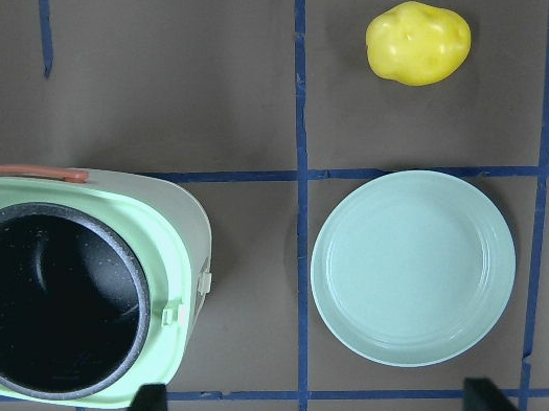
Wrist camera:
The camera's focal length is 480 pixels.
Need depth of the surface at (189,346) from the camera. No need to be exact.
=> 52cm
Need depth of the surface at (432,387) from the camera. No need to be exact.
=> 51cm
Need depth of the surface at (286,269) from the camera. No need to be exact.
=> 50cm
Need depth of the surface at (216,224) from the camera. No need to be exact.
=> 49cm
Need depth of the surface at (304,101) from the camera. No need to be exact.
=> 47cm
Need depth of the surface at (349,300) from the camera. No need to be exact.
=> 49cm
